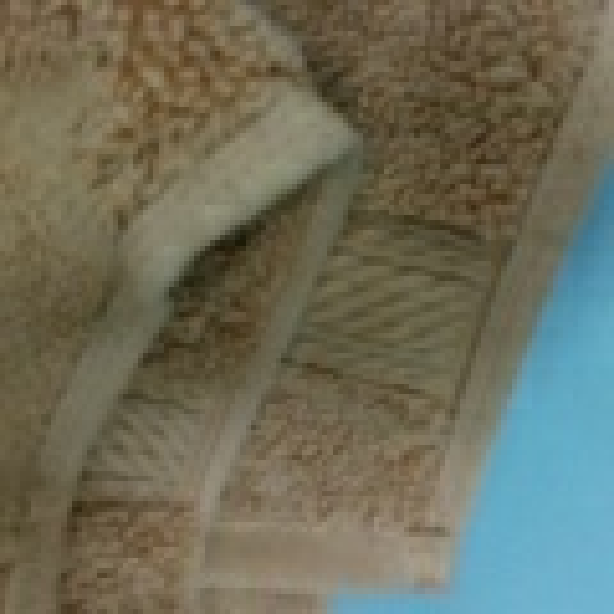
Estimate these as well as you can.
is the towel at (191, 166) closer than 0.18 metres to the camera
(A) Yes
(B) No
A

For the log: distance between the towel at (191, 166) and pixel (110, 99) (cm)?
1.1 centimetres

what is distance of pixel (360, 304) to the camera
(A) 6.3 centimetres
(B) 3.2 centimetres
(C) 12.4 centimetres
C

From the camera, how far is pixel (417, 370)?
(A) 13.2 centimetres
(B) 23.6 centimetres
A

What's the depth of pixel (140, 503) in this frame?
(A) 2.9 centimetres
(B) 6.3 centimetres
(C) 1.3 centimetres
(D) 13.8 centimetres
D

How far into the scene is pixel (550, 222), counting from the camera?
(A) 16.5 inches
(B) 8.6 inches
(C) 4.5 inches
C

